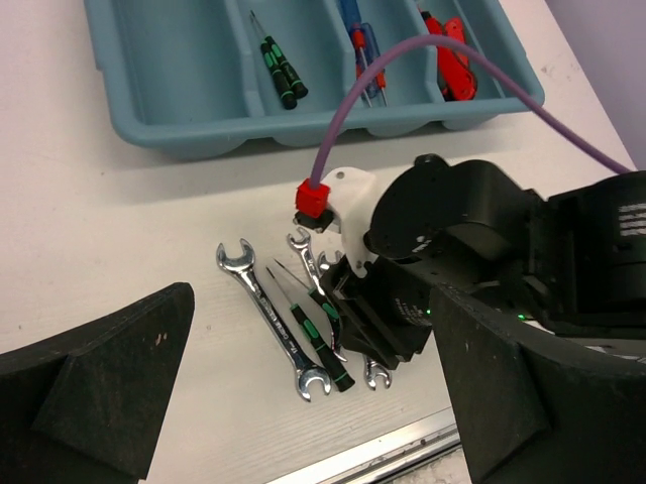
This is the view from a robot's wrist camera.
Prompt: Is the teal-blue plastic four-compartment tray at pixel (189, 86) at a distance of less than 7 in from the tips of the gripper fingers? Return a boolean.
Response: False

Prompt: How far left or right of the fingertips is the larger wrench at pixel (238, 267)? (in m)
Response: 0.081 left

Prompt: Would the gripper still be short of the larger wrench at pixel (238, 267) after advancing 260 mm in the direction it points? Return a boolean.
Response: False

